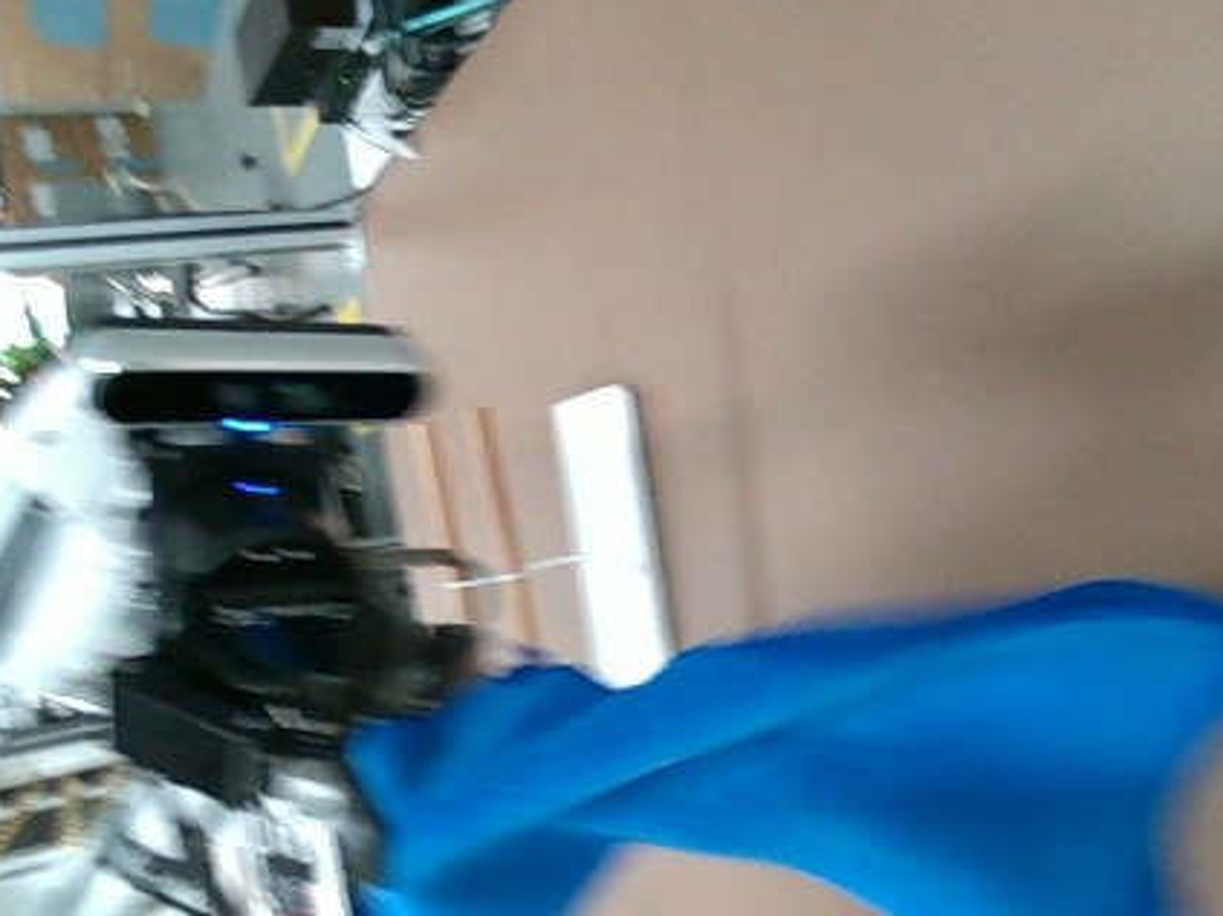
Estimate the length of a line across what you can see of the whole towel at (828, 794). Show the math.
Actual size ≈ 22.3 cm
Opposite edges: (368, 794), (1181, 794)
Size in the image = 1181 - 368 = 813 px
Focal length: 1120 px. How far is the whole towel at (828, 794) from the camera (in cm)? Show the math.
Distance = focal length × actual size / size in the image = 1120 × 22.3 / 813 = 30.7 cm
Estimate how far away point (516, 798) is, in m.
0.30
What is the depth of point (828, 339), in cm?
60.6
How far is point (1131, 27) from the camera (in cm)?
41.4
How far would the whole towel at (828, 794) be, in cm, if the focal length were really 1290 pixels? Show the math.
Distance = focal length × actual size / size in the image = 1290 × 22.3 / 813 = 35.4 cm
